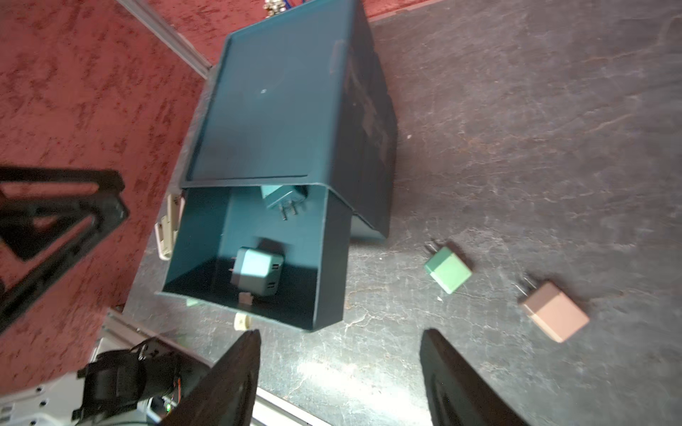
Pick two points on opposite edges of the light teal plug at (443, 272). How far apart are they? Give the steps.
Real size ≈ 4.0 cm
Edges: (435, 280), (459, 258)
Size in the image = √((459 − 435)² + (280 − 258)²) = 33 px
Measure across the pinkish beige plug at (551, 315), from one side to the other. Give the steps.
Real size ≈ 4.2 cm
Edges: (540, 327), (569, 298)
Size in the image = √((569 − 540)² + (327 − 298)²) = 41 px
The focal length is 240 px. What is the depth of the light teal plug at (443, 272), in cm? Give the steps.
Distance = focal length × real size / size in the image = 240 × 4.0 / 33 = 29.1 cm
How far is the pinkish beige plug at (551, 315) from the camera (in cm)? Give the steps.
Distance = focal length × real size / size in the image = 240 × 4.2 / 41 = 24.6 cm
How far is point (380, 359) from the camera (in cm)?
33.6
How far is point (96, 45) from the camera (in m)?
0.576
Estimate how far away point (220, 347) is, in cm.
45.1
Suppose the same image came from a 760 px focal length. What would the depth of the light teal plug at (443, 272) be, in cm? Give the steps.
Distance = focal length × real size / size in the image = 760 × 4.0 / 33 = 92.1 cm
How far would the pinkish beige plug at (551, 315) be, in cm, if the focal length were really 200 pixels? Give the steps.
Distance = focal length × real size / size in the image = 200 × 4.2 / 41 = 20.5 cm
